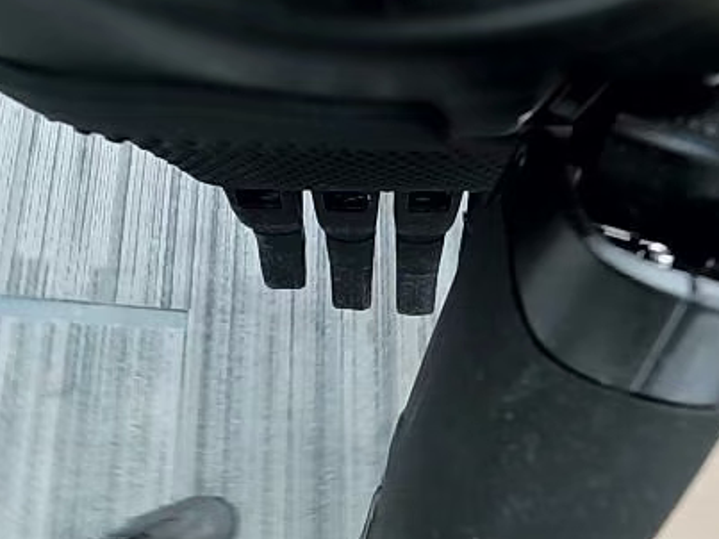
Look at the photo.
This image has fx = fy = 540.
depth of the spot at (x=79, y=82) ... 6.0 cm
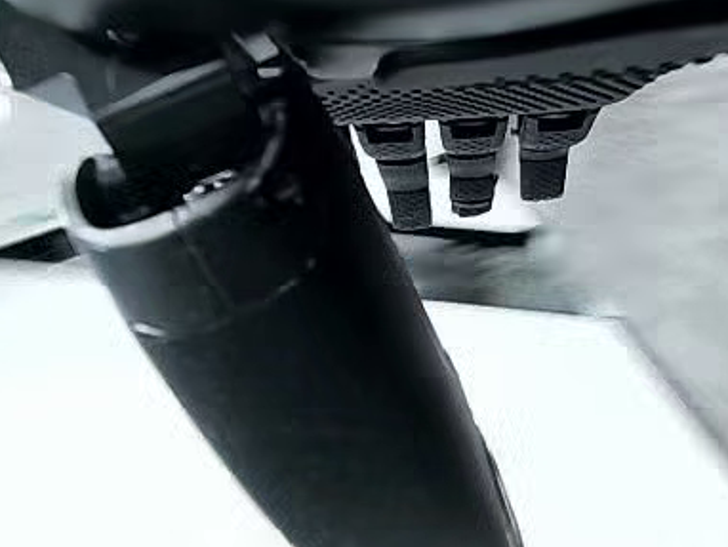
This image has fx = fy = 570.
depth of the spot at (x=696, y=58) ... 7.0 cm
